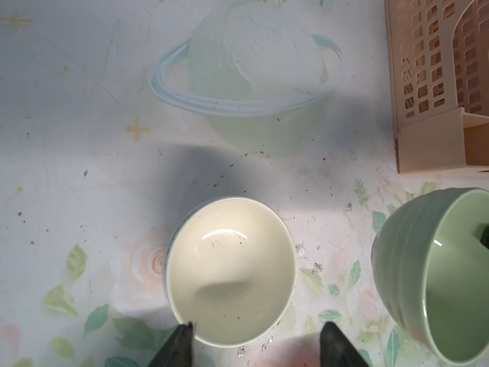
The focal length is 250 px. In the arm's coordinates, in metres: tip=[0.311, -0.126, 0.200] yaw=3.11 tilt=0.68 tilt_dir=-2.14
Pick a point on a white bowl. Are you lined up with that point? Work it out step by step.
White bowl: pixel (231, 256)
Spot straight below the gripper: (192, 256)
Error right in the picture ≈ 0.042 m
Error up in the picture ≈ -0.003 m
Picture right, in the arm's axes = (cos(yaw), sin(yaw)) = (cos(3.11), sin(3.11)) = (-1.000, 0.032)
Picture up, in the arm's axes = (-sin(yaw), cos(yaw)) = (-0.032, -1.000)
Move = error right × picture right + error up × picture up = 0.042 × (-1.000, 0.032) + (-0.003) × (-0.032, -1.000) = (-0.042, 0.004) m
Target = tip + move = (0.311, -0.126) + (-0.042, 0.004) = (0.269, -0.122) m
Distance to move = √((-0.042)² + 0.004²) = 0.042 m
Lined up (within 0.02 m)? 0.042 ≥ 0.02, so no
